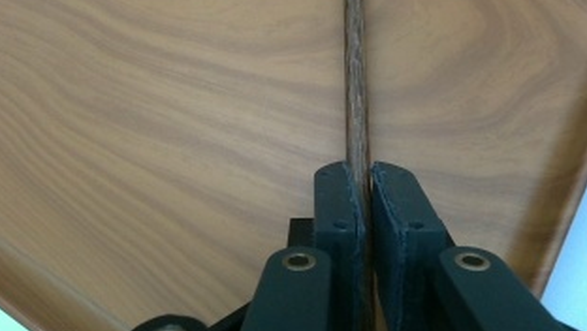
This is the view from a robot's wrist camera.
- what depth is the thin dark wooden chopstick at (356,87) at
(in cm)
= 12
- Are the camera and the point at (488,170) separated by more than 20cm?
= no
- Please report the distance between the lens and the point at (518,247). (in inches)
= 4
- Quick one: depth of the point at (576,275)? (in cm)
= 10
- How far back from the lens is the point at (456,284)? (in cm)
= 6
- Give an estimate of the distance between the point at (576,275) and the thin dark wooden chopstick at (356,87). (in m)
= 0.08
